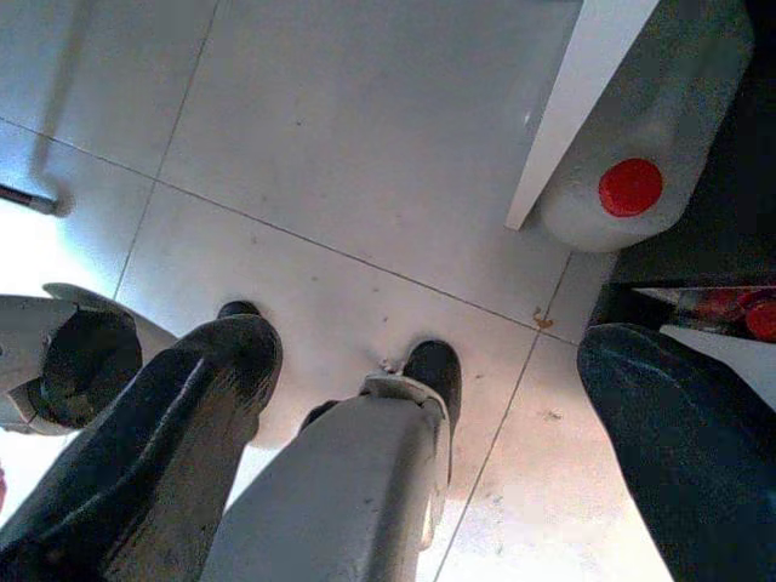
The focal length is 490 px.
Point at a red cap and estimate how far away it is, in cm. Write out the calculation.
Pixel: (632, 184)
Edge pixels: (631, 159), (631, 216)
Size in the image = 216 - 159 = 57 px
Actual size ≈ 4.8 cm
Depth = focal length · actual size / size in the image = 490 · 4.8 / 57 = 41.3 cm
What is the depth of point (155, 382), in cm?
7.0
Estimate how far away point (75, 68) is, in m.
0.715
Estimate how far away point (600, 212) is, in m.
0.426
